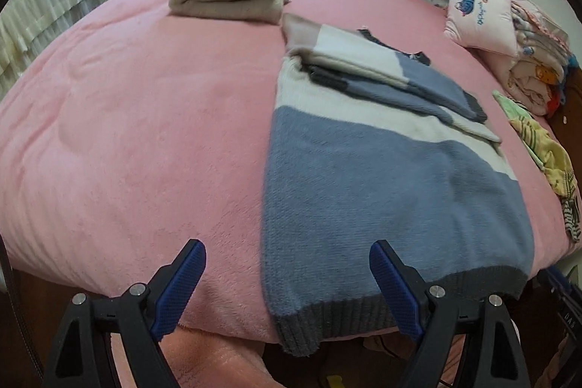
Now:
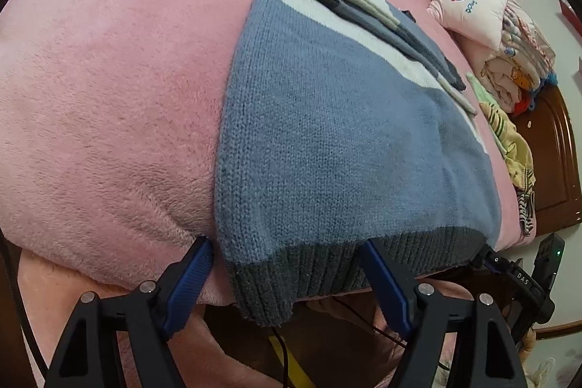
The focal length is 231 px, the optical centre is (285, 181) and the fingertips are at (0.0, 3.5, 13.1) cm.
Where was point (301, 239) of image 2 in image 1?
[321, 299]
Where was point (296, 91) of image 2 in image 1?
[311, 199]
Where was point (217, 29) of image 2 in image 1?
[249, 154]
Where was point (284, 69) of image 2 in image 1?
[300, 184]
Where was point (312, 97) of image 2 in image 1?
[323, 200]
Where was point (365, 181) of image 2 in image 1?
[365, 256]
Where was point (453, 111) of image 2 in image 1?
[468, 157]
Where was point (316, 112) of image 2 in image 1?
[326, 211]
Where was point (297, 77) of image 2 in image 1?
[311, 186]
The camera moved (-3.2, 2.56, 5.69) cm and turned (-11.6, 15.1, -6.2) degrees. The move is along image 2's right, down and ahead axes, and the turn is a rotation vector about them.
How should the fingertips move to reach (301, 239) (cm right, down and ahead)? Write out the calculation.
Same point in image 1: (321, 299)
Lens distortion: large, but it mostly cancels out here
Without the rotation = (321, 299) rotated by (11.6, -15.1, 6.2) degrees = (250, 245)
Parallax in x = 250 − 301 = -51 px
Pixels from centre = 250 − 285 = -35 px
Depth = (focal length × move right − pixels from centre × move ahead) / parallax = (231 × (-3.2) − (-35) × 5.69) / (-51) = (-739.2 − (-199.15)) / (-51) = -540.05 / (-51) = 10.6 cm
Right of the camera = (x − centre x) × depth / focal length = (301 − 285) × 10.6 / 231 = 0.7 cm
Down from the camera = (y − centre y) × depth / focal length = (239 − 181) × 10.6 / 231 = 2.7 cm
Offset = (right, down, depth) − fingertips = (0.7, 2.7, 10.6) − (0.0, 3.5, 13.1) = (0.7, -0.8, -2.5) cm
Between the fingers? maybe
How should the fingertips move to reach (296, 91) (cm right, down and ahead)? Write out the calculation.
Same point in image 1: (311, 199)
Lens distortion: too large to triangulate
Depth by eye ≈ 11.3 cm
Right of the camera ≈ 0.6 cm
Down from the camera ≈ -4.7 cm
Offset = (right, down, depth) − fingertips = (0.6, -4.7, 11.3) − (0.0, 3.5, 13.1) = (0.6, -8.2, -1.8) cm
Between the fingers? no
